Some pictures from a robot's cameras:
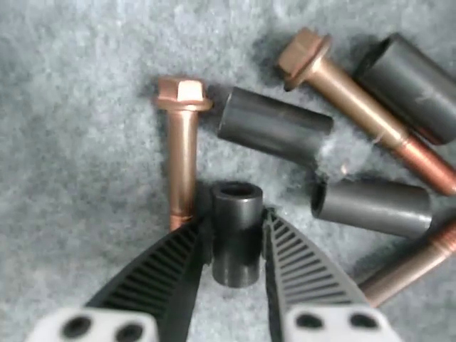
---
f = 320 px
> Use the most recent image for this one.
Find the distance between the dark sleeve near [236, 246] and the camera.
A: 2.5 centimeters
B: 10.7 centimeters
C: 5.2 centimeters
B
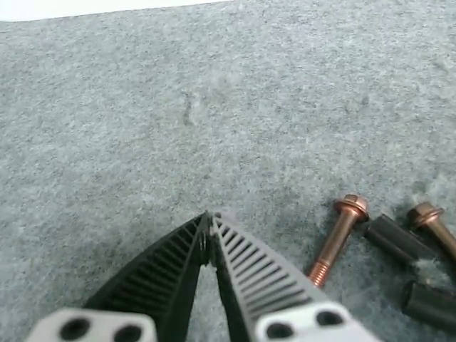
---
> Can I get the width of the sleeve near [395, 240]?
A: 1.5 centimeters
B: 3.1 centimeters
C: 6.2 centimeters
A
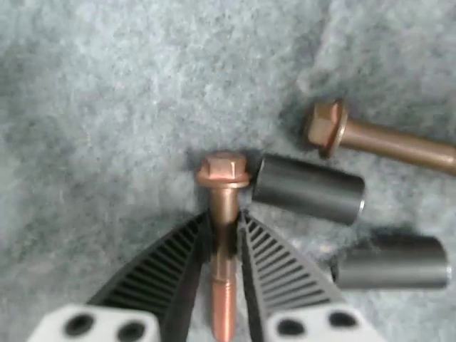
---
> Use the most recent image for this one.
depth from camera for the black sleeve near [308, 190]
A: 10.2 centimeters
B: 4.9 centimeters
A
